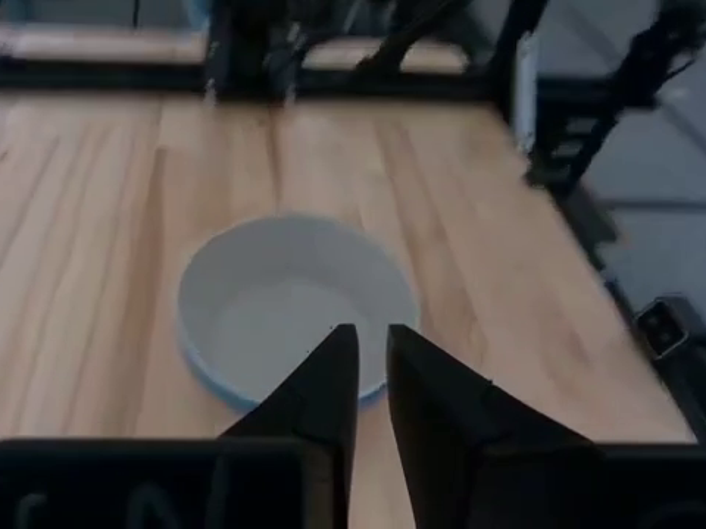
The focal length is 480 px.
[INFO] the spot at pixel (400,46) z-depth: 26 in
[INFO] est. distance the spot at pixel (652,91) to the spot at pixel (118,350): 32 in
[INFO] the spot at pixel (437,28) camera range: 25 in
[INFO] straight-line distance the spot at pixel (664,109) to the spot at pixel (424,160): 93 in
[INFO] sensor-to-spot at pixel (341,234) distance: 15 in
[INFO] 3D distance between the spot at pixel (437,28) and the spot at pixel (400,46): 2 in
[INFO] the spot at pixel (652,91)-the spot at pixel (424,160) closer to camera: The spot at pixel (424,160)
